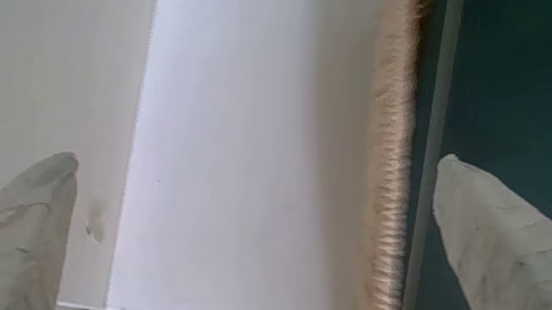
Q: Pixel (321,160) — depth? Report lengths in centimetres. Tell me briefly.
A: I'd say 34.1 cm.
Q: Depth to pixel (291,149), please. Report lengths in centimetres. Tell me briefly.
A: 34.4 cm.
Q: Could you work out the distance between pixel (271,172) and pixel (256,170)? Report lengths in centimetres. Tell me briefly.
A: Around 0.9 cm.
